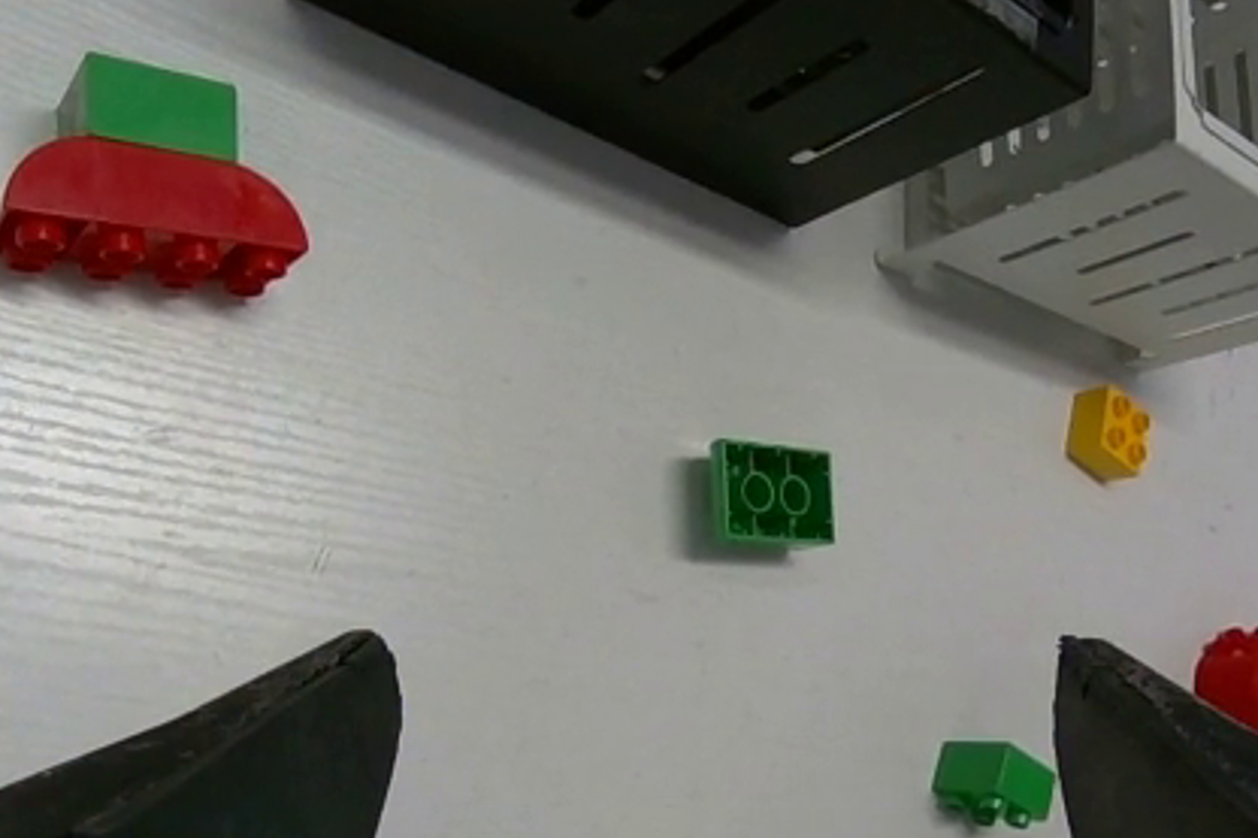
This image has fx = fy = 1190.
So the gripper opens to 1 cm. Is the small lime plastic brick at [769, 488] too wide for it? Yes
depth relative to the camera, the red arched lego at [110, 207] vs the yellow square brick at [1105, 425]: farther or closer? Closer
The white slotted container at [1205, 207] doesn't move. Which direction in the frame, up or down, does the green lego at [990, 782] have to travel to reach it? Up
